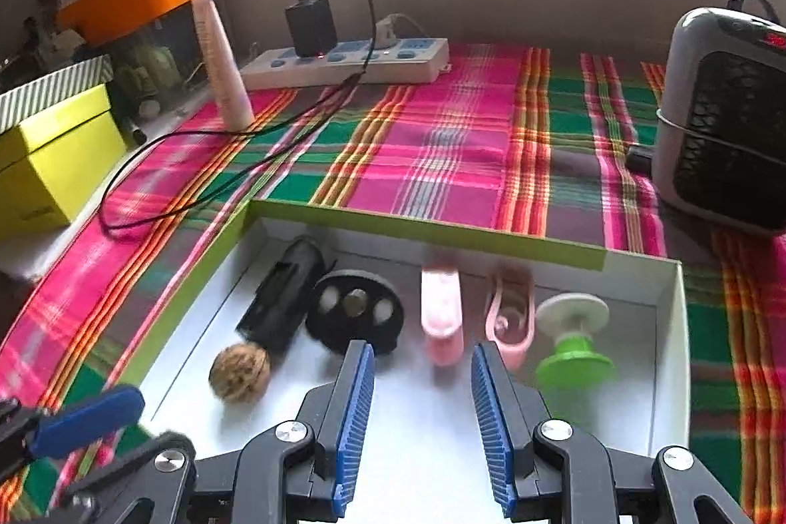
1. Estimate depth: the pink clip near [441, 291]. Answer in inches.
Somewhere near 7.2 in.
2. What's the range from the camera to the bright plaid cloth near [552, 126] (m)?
The depth is 0.311 m.
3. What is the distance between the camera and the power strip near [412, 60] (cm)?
The power strip near [412, 60] sits about 37.6 cm away.
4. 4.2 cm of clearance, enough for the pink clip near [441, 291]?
yes
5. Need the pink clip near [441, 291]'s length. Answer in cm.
About 4.5 cm.
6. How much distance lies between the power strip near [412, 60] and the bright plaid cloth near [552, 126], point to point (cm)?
I get 15.9 cm.
